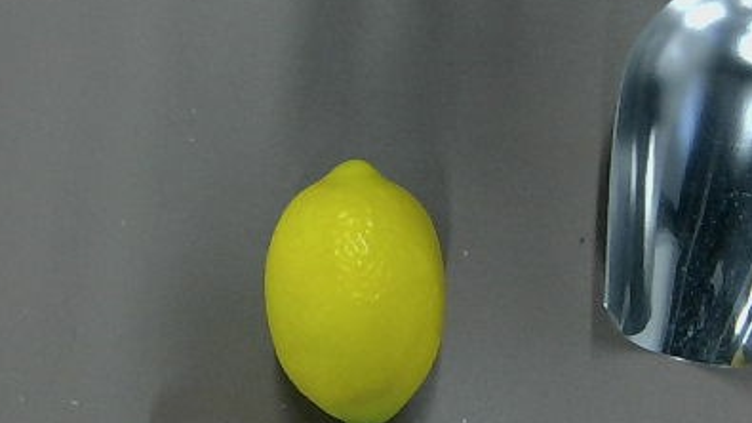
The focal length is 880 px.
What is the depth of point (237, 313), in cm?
35.4
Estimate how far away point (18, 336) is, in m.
0.361
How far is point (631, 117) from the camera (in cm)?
32.7
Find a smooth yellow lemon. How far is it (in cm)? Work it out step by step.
Position in the image: (355, 275)
Endpoints: (292, 379), (421, 206)
Size in the image = sqrt((421 - 292)**2 + (379 - 206)**2) = 216 px
True size ~ 7.4 cm
Distance = focal length * true size / size in the image = 880 * 7.4 / 216 = 30.1 cm
